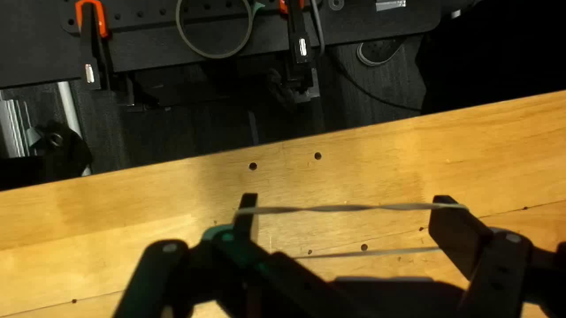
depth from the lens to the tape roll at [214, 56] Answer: 41.4 cm from the camera.
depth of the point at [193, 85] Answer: 106.8 cm from the camera.
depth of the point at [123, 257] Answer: 39.0 cm from the camera.
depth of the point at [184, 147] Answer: 111.3 cm from the camera.
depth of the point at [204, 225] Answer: 39.3 cm from the camera.
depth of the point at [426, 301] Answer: 8.6 cm from the camera.
